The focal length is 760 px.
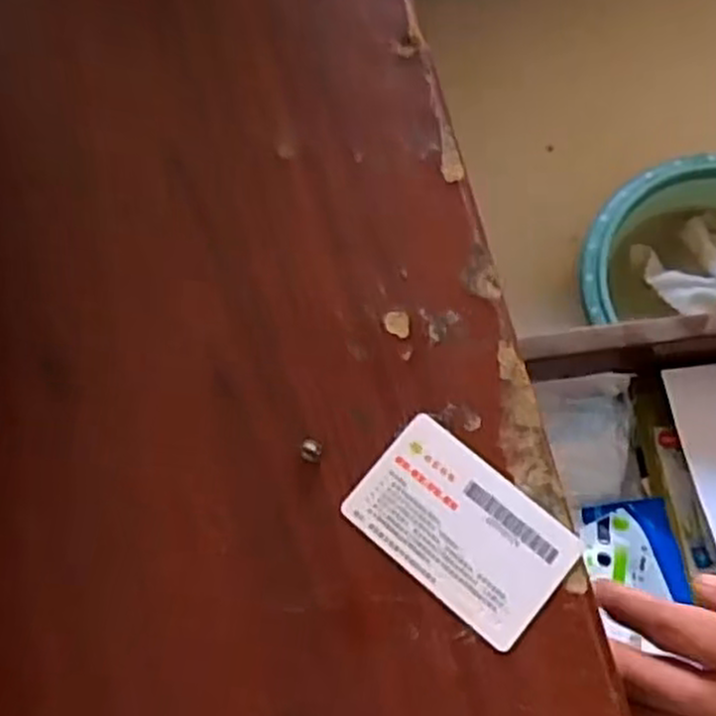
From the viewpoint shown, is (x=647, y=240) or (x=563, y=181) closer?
(x=647, y=240)

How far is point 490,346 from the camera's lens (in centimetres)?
32.9

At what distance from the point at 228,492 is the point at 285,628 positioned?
0.193 feet

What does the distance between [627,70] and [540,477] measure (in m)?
1.358

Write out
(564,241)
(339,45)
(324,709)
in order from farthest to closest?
(564,241) > (339,45) > (324,709)

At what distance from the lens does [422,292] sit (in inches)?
13.23

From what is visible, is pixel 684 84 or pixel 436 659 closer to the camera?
pixel 436 659

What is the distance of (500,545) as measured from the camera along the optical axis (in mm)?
307

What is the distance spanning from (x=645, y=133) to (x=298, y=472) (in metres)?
1.451

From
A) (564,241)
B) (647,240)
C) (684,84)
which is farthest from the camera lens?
(564,241)

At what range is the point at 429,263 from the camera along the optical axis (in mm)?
339

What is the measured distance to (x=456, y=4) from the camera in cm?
135.7

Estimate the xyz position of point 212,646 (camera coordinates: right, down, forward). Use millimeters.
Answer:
(-57, 113, 299)

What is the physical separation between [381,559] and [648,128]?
1454 mm

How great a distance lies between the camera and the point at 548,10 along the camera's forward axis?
1.373 meters

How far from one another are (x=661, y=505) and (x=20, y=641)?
37.1 centimetres

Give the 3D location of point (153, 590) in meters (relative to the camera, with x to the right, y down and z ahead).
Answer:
(-0.082, 0.093, 0.304)

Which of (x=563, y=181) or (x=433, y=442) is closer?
(x=433, y=442)

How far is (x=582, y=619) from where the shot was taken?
0.301 meters

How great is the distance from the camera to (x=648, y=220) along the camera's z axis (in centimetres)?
106.0

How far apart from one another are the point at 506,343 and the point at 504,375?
0.014 m

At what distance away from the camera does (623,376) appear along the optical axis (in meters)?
0.492

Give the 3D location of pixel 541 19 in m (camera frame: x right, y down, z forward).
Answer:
(0.335, -0.616, 1.386)
